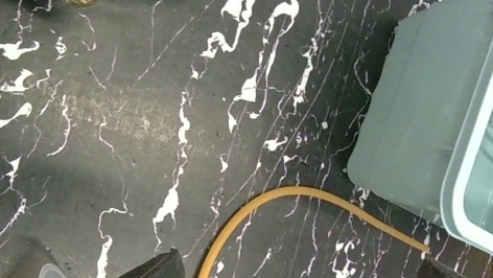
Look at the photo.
Query: If the robot's other arm moved the teal bin near column 442, row 155 into line with this gripper, toward which side of the image would it move it?
Result: Left.
Query: Looking at this image, if the gripper moves 0.08 m forward, will the fingertips stop short of the teal bin near column 442, row 155? True or false?
Result: True.
